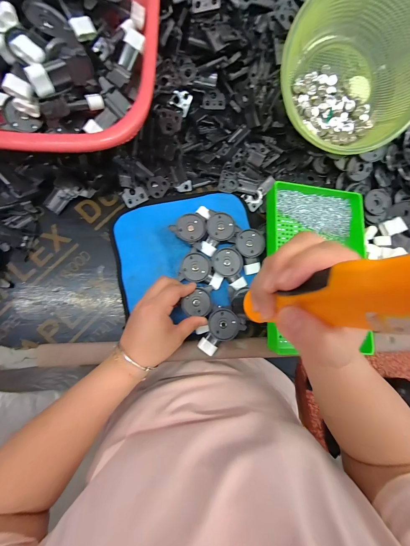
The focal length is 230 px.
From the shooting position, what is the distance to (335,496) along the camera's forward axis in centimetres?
20.0

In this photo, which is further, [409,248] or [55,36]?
[409,248]

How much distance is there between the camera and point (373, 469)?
24.2 centimetres

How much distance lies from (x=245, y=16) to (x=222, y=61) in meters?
0.073

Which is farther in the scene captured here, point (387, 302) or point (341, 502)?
point (341, 502)

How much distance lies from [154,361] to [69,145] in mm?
258

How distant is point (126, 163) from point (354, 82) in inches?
13.90

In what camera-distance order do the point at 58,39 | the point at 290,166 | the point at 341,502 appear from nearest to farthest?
the point at 341,502
the point at 58,39
the point at 290,166

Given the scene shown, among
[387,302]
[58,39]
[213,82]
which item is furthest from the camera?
[213,82]

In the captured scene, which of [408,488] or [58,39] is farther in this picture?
[58,39]

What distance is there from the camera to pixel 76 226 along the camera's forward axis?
0.357 m

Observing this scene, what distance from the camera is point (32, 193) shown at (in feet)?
1.093

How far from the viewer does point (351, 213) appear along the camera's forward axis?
37.7 cm

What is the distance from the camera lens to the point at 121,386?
0.267 metres

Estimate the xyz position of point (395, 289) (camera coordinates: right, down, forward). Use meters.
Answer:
(0.081, 0.007, 0.099)

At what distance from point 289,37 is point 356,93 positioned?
14.3 cm

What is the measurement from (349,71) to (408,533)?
1.714ft

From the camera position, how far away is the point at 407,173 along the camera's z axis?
0.389 meters

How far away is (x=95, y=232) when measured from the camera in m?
0.361

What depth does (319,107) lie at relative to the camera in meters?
0.350

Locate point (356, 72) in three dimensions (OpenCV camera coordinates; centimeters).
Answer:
(22.1, -29.2, 34.2)

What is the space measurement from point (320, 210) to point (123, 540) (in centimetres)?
42.7

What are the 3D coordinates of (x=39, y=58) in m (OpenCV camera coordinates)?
(-0.174, -0.226, 0.247)
